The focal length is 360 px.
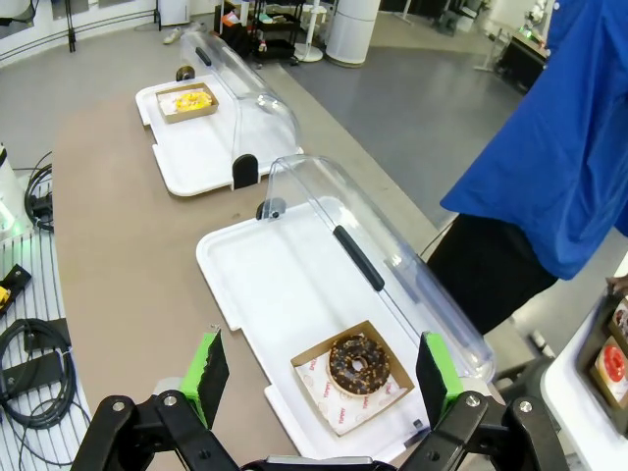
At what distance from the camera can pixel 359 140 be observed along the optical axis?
2.408 meters

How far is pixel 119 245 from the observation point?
0.577m

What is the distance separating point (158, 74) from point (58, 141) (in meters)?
2.224

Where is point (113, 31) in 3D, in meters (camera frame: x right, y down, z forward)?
(-2.234, -2.348, 3.015)

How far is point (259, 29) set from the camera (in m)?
2.572

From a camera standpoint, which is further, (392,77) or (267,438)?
(392,77)

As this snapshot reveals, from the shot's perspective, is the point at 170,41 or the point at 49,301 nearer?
the point at 49,301

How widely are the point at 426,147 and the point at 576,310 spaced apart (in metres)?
1.609

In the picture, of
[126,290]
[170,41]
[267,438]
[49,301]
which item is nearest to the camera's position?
[267,438]

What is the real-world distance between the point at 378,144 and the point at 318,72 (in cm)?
106.5

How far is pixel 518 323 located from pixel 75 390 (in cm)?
201.6

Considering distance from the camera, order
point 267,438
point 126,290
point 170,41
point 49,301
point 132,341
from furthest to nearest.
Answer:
point 170,41
point 49,301
point 126,290
point 132,341
point 267,438

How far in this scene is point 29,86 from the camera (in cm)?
224.1

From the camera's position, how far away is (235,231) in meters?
0.609

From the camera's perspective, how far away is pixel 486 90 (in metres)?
3.557

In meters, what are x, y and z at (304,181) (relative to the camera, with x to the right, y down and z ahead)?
(-0.013, -0.085, 0.483)

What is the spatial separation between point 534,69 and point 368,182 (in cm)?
324.9

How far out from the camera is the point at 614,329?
25.29 inches

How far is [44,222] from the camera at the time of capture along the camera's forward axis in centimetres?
71.4

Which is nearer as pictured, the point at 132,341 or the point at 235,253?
the point at 132,341

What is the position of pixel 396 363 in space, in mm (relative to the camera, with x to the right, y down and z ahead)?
(122, 178, 500)

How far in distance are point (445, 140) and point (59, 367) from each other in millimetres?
2842

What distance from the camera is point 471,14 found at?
4.779 metres
